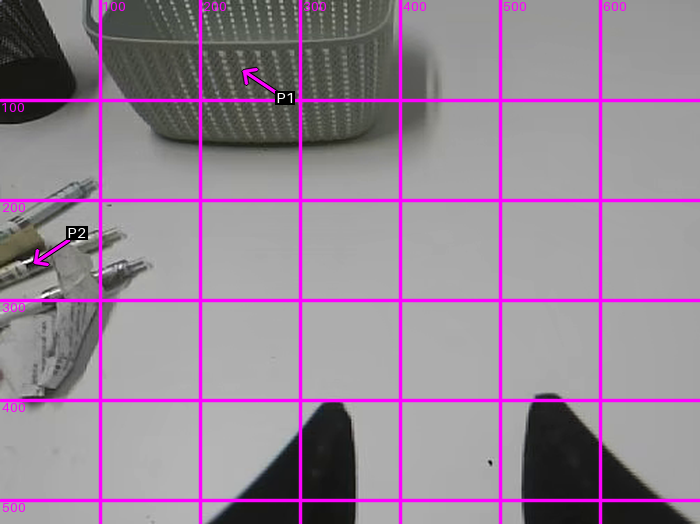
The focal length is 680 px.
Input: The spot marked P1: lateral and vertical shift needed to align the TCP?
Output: left 12.3 centimetres, up 2.8 centimetres
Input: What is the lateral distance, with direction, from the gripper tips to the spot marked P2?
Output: left 25.2 centimetres
